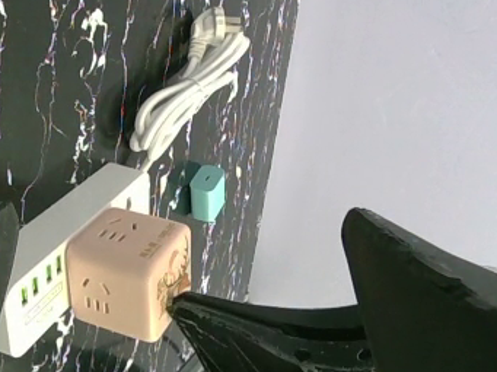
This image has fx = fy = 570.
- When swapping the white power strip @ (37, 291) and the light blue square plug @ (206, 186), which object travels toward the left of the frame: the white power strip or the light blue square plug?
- the light blue square plug
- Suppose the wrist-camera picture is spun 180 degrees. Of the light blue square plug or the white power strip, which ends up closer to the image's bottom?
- the light blue square plug
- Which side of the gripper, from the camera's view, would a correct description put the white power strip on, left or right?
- left
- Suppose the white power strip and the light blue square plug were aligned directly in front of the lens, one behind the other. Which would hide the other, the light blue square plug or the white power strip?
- the white power strip
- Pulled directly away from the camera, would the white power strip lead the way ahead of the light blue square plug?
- no
